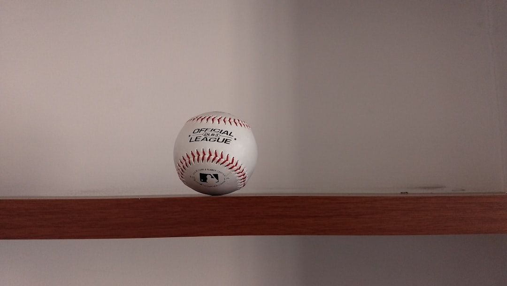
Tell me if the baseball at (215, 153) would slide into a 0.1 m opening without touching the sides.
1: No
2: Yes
2
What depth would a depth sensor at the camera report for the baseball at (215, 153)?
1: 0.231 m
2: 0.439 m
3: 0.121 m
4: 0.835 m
2
